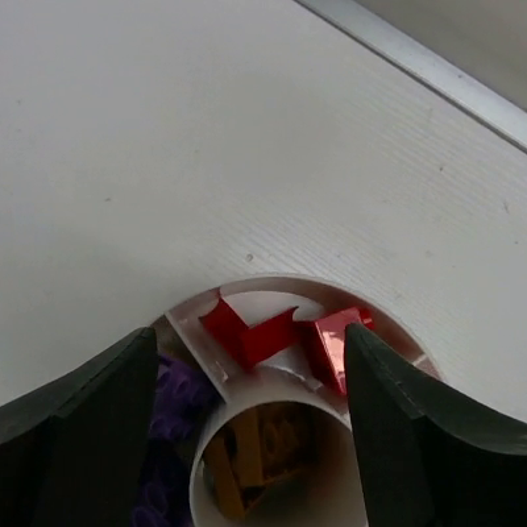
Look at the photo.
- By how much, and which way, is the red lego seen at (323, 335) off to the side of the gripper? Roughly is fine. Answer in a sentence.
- The sideways correction needed to align the end effector with the red lego seen at (323, 335) is 3 cm right.
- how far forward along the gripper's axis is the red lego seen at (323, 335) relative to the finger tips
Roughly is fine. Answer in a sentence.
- Projected onto the approach axis, the distance from the fingertips to the red lego seen at (323, 335) comes to 3 cm.
